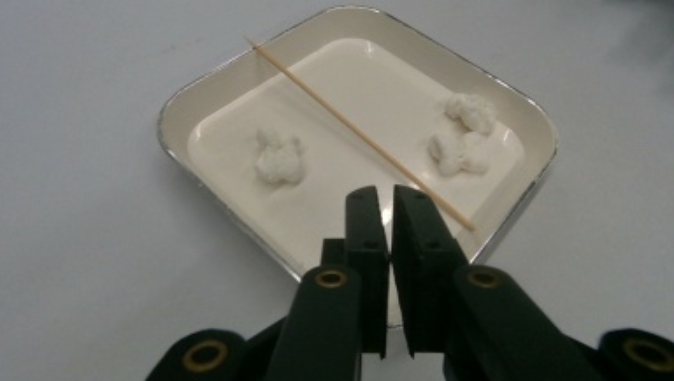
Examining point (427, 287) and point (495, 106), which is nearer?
point (427, 287)

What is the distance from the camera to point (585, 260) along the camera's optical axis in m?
0.166

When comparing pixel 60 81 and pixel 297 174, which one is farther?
pixel 60 81

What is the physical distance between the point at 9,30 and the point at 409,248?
26.8 cm

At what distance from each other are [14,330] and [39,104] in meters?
0.115

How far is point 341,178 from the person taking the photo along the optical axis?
0.590ft

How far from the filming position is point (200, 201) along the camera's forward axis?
17.0cm

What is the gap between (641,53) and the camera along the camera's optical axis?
0.843 ft

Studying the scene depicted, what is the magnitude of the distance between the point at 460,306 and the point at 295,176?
0.118 metres

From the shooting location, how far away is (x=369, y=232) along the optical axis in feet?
0.271

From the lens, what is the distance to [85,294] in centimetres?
14.4

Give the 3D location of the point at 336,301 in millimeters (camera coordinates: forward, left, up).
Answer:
(64, 0, -19)

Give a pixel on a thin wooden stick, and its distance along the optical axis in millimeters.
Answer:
(360,136), 194 millimeters

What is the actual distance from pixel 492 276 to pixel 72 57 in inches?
9.65

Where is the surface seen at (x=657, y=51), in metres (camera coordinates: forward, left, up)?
(0.259, -0.223, 0.097)

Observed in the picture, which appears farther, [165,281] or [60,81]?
[60,81]

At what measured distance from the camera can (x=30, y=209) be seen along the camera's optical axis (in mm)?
162

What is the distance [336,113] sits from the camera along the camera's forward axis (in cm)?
20.1
